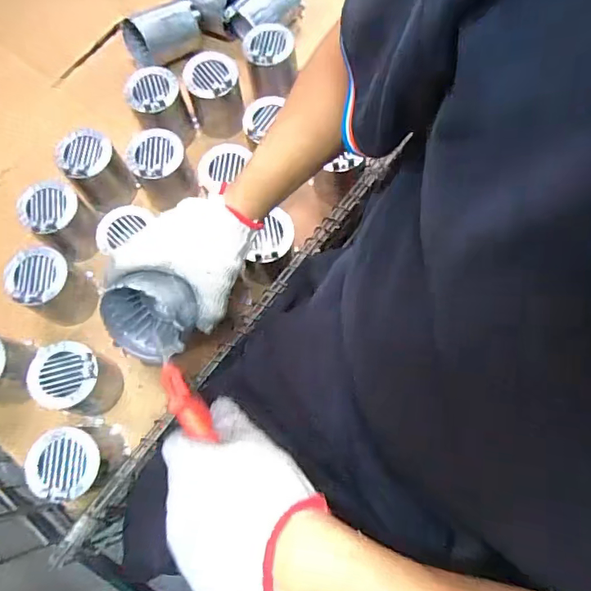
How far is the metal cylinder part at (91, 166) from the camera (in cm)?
77.4
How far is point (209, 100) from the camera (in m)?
0.776
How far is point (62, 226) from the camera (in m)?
0.696
